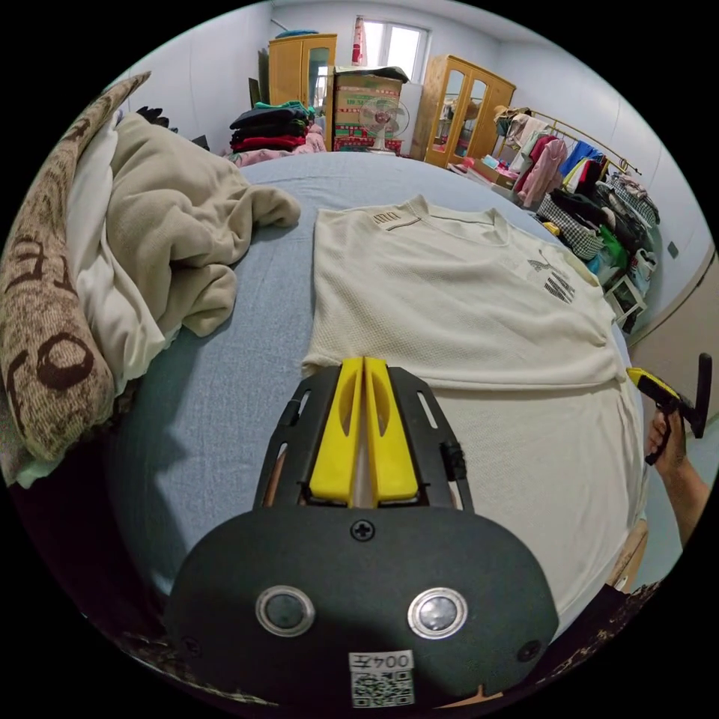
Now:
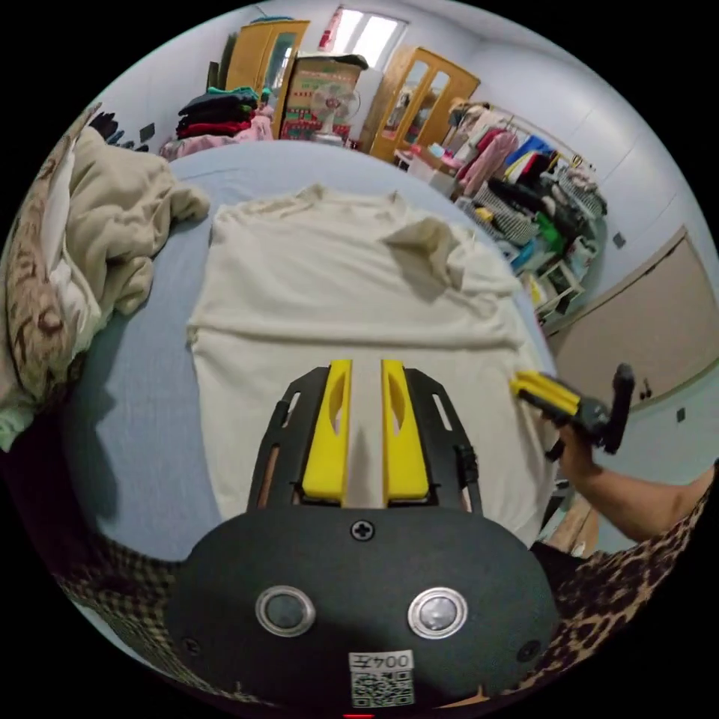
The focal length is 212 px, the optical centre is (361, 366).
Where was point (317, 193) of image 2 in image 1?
[423, 206]
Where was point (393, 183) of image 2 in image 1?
[486, 198]
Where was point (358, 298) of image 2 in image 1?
[501, 335]
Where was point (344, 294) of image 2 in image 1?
[487, 330]
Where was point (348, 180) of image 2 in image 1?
[440, 193]
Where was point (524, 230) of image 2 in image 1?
[591, 244]
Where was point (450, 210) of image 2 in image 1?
[536, 226]
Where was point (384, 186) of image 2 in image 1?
[475, 201]
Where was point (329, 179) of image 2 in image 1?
[421, 192]
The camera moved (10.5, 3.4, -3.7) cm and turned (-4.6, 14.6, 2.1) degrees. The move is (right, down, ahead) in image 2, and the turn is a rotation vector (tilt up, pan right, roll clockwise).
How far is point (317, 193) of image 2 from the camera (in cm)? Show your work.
Same point in image 1: (423, 206)
Lens distortion: too large to triangulate
Depth ≈ 32.9 cm
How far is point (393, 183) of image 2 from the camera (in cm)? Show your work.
Same point in image 1: (486, 198)
Lens distortion: too large to triangulate
Depth ≈ 47.8 cm
